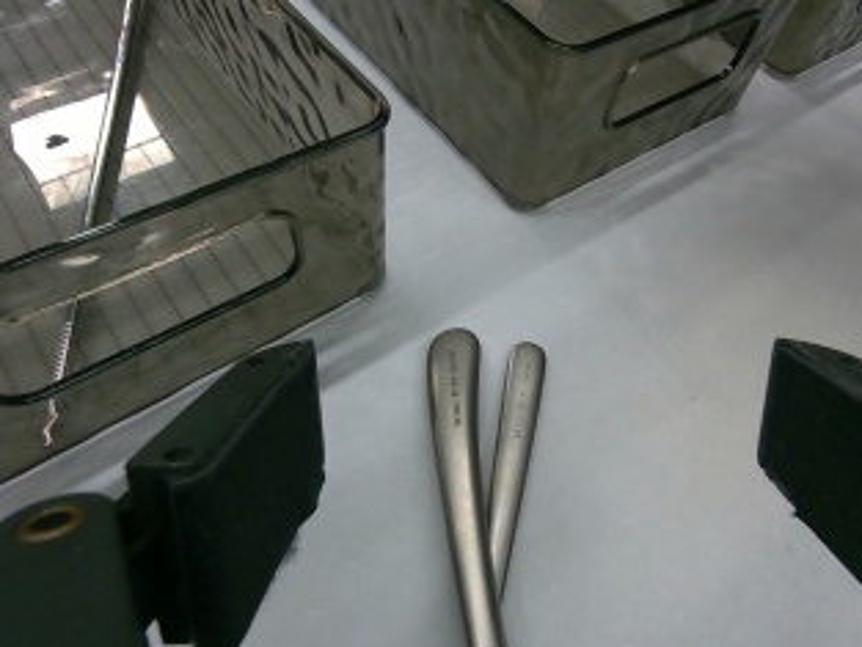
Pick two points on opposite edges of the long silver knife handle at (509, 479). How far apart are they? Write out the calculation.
Real span ≈ 7.8 cm
Opposite edges: (495, 573), (530, 344)
Span in pixels = √((530 - 495)² + (573 - 344)²) = 232 px
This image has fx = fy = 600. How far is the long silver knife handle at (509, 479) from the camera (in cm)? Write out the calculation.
Distance from the camera = focal length × real span / span in pixels = 600 × 7.8 / 232 = 20.2 cm
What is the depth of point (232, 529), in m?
0.07
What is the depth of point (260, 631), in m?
0.16
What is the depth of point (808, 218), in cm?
27.1
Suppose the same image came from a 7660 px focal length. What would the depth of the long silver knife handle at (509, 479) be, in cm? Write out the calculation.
Distance from the camera = focal length × real span / span in pixels = 7660 × 7.8 / 232 = 257.5 cm
